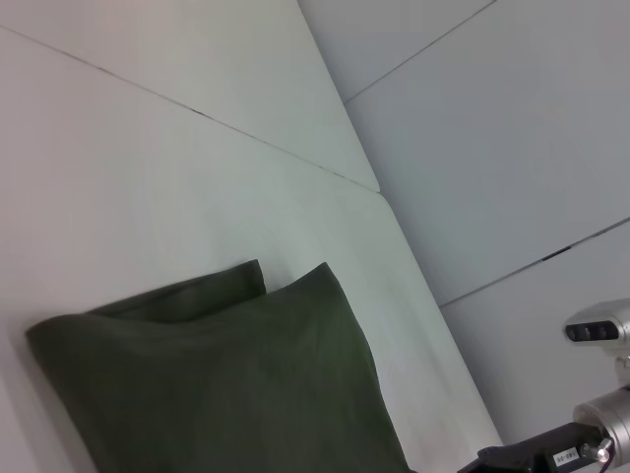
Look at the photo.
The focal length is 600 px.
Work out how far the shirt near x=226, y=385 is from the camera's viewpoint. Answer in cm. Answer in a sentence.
The camera is 32.7 centimeters from the shirt near x=226, y=385.

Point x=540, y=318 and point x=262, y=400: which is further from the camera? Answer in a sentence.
The farther one is point x=540, y=318.

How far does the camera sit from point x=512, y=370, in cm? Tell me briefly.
Approximately 85.9 centimeters.

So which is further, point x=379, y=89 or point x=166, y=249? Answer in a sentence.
It's point x=379, y=89.

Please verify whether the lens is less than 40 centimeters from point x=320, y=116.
no

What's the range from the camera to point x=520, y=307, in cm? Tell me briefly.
Around 85.9 centimeters.

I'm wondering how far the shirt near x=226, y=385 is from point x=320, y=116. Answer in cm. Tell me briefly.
Somewhere around 58.9 centimeters.

